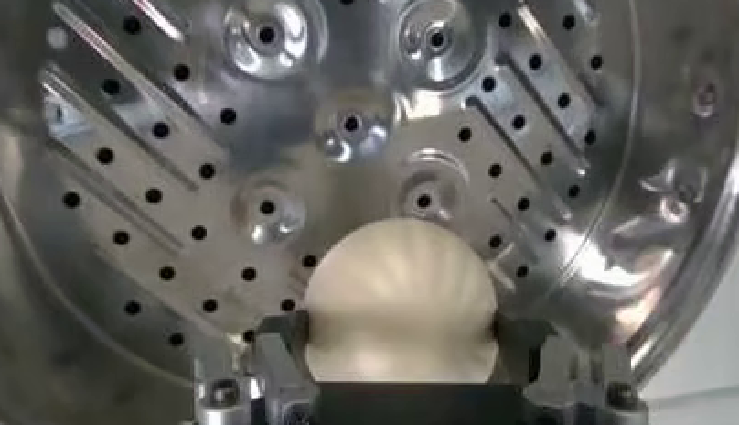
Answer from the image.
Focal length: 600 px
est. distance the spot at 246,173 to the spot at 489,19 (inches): 4.9
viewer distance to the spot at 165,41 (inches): 9.1
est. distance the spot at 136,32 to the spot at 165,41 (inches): 0.5
